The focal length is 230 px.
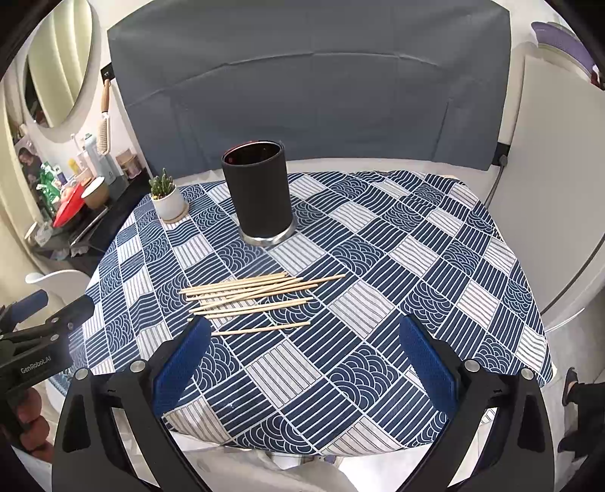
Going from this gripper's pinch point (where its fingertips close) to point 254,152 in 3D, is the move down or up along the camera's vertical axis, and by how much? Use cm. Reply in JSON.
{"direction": "up", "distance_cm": 21.8}

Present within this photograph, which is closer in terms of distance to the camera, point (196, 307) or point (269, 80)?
point (196, 307)

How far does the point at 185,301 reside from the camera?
0.358 metres

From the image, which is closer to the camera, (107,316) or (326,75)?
(107,316)

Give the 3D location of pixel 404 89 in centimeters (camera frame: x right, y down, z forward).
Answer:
(26.8, -42.2, 44.9)

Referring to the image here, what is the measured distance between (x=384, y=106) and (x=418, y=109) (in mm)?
102

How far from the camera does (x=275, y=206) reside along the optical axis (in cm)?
38.5

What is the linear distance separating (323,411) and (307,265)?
232 millimetres

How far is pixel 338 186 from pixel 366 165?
0.474 ft

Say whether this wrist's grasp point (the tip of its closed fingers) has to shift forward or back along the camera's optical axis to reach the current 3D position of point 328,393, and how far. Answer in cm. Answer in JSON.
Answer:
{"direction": "forward", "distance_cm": 12.1}

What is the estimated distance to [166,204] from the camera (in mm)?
471

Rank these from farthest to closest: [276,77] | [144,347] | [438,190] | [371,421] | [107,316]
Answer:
[438,190] > [276,77] > [107,316] > [144,347] > [371,421]

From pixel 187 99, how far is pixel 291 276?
556 millimetres

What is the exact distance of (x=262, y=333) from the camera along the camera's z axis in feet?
1.031

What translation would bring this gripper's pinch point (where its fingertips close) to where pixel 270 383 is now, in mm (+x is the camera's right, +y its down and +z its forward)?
(-41, 133, 134)

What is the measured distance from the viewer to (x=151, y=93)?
0.447 meters

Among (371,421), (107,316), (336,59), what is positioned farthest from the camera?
(336,59)

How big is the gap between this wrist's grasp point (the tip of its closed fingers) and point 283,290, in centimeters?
23.1

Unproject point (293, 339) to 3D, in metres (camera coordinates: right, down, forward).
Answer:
(-0.010, 0.120, 0.304)

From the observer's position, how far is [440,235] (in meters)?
0.408

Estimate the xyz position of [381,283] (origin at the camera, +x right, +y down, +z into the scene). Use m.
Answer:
(0.126, 0.049, 0.349)

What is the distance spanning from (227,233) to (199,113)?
1.220ft

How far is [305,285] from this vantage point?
35.9 centimetres

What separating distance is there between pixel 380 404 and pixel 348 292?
17.5cm

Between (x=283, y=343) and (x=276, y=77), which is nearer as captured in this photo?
(x=283, y=343)

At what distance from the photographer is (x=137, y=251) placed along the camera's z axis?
1.488ft

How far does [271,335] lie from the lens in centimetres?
31.0
